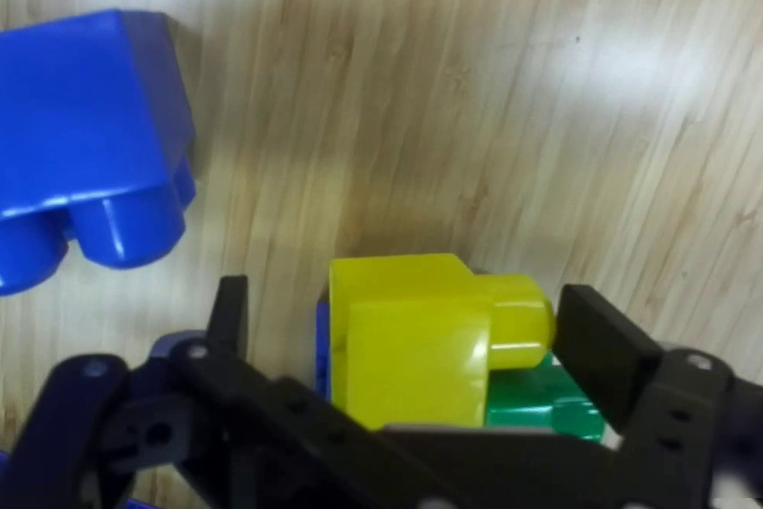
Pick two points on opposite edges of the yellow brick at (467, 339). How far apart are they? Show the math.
Actual size ≈ 5.7 cm
Opposite edges: (330, 343), (551, 338)
Size in pixels = √((551 − 330)² + (343 − 338)²) = 221 px
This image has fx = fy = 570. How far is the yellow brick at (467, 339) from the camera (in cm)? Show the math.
Depth = focal length × actual size ÷ size in pixels = 570 × 5.7 ÷ 221 = 14.7 cm
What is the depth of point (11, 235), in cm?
12.8
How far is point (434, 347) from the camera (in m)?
0.14
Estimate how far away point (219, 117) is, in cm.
17.9
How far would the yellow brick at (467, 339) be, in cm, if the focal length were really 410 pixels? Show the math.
Depth = focal length × actual size ÷ size in pixels = 410 × 5.7 ÷ 221 = 10.6 cm
